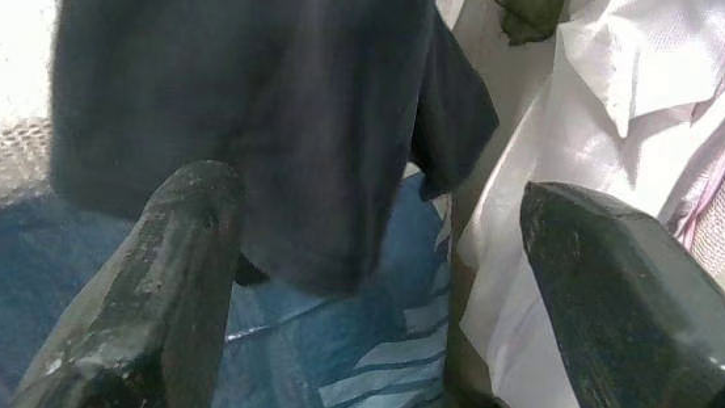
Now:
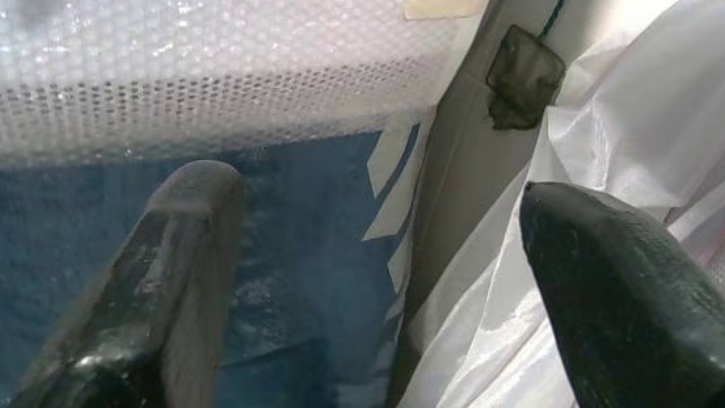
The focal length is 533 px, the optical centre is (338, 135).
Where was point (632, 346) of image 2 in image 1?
on the gripper
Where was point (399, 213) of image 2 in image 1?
hidden
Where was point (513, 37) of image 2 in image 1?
out of view
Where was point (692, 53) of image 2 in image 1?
out of view
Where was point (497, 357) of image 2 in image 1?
hidden
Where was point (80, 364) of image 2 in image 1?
on the gripper
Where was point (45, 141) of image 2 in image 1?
hidden
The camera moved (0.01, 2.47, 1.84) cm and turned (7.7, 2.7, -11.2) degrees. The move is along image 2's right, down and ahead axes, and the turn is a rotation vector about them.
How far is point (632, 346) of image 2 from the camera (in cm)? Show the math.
Match in image 1: it moves with the camera, so can't triangulate
Estimated depth ≈ 6.6 cm
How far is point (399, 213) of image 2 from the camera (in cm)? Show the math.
Match in image 1: hidden, so can't triangulate
Estimated depth ≈ 54.9 cm
